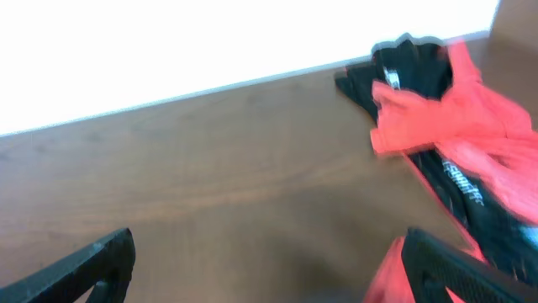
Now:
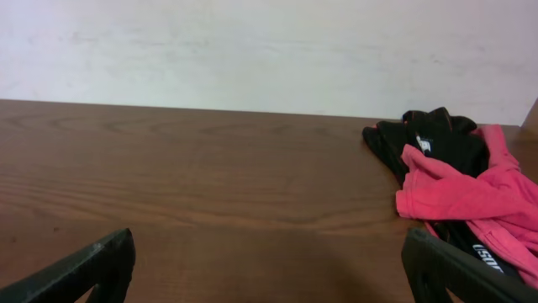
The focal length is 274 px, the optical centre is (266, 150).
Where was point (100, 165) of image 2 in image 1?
[95, 177]
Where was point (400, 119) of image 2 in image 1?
[369, 55]
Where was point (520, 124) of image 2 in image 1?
[489, 29]
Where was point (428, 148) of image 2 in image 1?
[396, 79]
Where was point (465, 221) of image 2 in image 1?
[434, 144]
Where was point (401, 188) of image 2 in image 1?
[376, 125]
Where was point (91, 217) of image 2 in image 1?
[101, 227]
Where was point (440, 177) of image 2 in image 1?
[407, 106]
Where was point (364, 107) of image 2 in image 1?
[332, 52]
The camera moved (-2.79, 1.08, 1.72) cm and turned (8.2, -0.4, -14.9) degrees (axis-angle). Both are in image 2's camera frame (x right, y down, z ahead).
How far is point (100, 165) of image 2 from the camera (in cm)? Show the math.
In image 1: (95, 177)
Lens distortion: small
Without the rotation = (95, 177) rotated by (-8.2, 0.4, 14.9) degrees = (89, 171)
Parallax in x = 89 - 100 = -11 px
Pixels from centre = 89 - 266 = -177 px
Depth = (focal length * move right - pixels from centre * move ahead) / parallax = (274 * (-2.79) - (-177) * 1.72) / (-11) = (-764.46 - (-304.44)) / (-11) = -460.02 / (-11) = 41.8 cm
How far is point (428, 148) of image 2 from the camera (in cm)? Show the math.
In image 1: (396, 79)
Lens distortion: small
Without the rotation = (396, 79) rotated by (-8.2, 0.4, 14.9) degrees = (405, 154)
Parallax in x = 405 - 428 = -23 px
Pixels from centre = 405 - 266 = 139 px
Depth = (focal length * move right - pixels from centre * move ahead) / parallax = (274 * (-2.79) - 139 * 1.72) / (-23) = (-764.46 - 239.08) / (-23) = -1003.54 / (-23) = 43.6 cm
